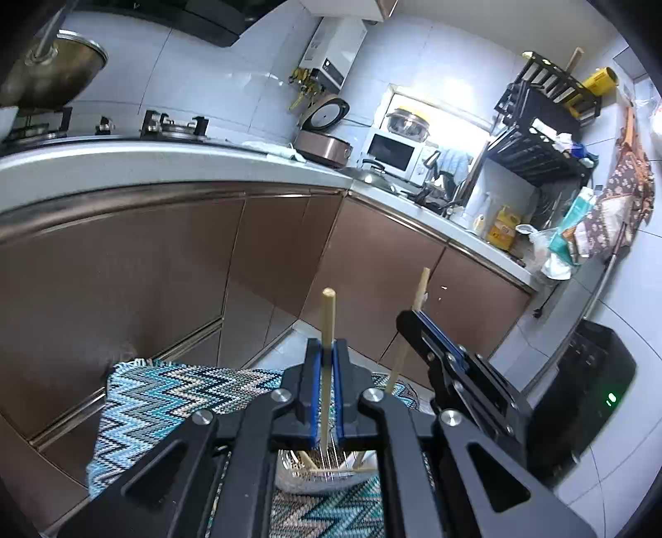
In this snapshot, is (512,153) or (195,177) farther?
(512,153)

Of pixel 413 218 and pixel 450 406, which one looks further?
pixel 413 218

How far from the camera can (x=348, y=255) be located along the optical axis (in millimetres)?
1065

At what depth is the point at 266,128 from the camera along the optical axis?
1.120 m

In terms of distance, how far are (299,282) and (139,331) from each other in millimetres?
712

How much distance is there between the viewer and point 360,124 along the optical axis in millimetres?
1367

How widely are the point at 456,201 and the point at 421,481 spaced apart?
1.367m

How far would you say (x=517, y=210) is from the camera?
115.3 centimetres

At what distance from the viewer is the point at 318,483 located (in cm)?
22.3

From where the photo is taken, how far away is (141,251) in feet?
0.954

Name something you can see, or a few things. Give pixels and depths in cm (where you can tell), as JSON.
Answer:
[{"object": "blue zigzag cloth", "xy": [165, 397], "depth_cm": 31.0}, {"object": "black box", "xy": [587, 392]}, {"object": "wooden chopstick", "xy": [327, 313], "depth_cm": 12.2}, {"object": "wire utensil holder", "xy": [327, 475]}]

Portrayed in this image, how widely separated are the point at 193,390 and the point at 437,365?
37.9 cm

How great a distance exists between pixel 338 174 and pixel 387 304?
570 millimetres

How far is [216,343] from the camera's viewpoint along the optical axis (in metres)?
0.616

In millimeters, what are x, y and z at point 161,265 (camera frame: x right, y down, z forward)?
(-263, -21, 341)

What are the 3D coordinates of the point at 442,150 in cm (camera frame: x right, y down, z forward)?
(56.0, -62.0, 103.0)

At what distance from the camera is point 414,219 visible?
91.8cm

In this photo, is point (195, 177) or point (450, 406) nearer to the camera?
point (450, 406)
